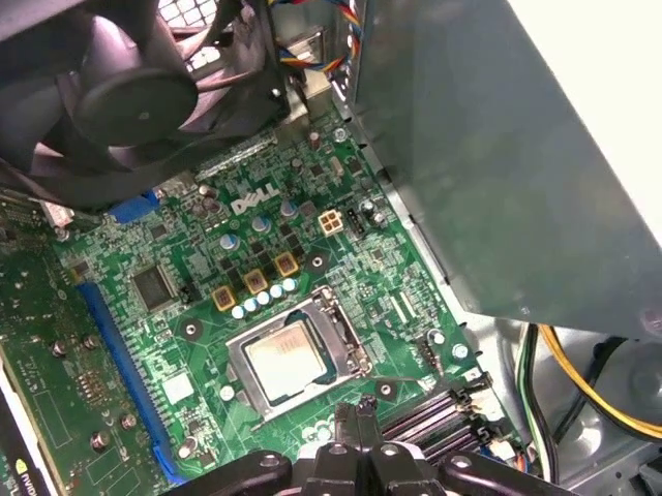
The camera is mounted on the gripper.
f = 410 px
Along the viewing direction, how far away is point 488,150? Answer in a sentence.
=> The z-distance from the camera to point 488,150 is 0.118 metres.
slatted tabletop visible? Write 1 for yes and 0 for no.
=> 0
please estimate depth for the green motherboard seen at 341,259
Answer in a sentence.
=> In this image, the depth of the green motherboard seen at 341,259 is roughly 0.219 metres.
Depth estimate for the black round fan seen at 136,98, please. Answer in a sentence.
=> The camera is separated from the black round fan seen at 136,98 by 0.118 metres.
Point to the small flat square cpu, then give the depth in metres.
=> 292,366, 0.208 metres
